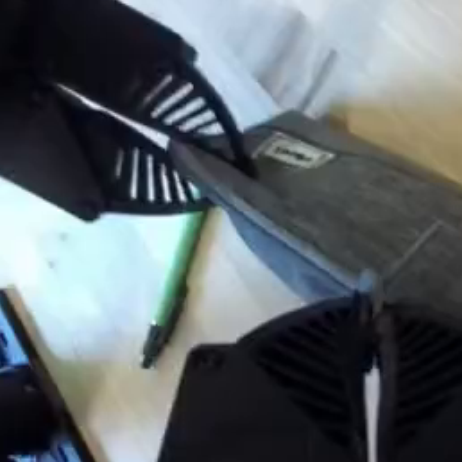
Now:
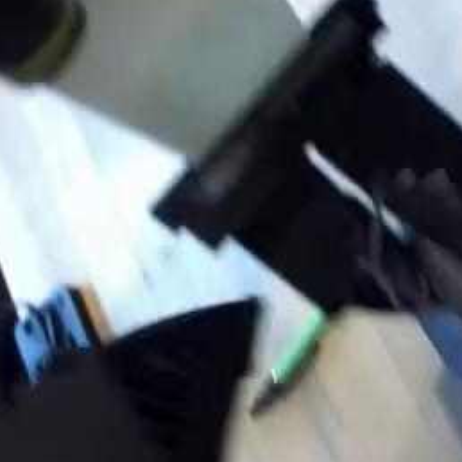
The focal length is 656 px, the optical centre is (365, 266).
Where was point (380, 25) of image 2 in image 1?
out of view
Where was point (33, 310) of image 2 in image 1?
out of view
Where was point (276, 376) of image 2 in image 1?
[155, 322]
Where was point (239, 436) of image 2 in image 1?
[140, 386]
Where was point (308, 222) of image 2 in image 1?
[36, 137]
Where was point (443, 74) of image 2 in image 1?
[235, 7]
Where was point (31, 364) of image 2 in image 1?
out of view
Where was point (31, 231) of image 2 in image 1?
out of view
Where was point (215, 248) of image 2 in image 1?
out of view
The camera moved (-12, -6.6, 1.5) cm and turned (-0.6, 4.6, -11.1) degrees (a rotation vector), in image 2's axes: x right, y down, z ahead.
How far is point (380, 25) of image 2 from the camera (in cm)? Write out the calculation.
Match in image 1: out of view, so can't triangulate
Depth ≈ 21.0 cm
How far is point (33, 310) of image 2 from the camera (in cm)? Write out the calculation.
Match in image 1: out of view, so can't triangulate
Depth ≈ 50.9 cm
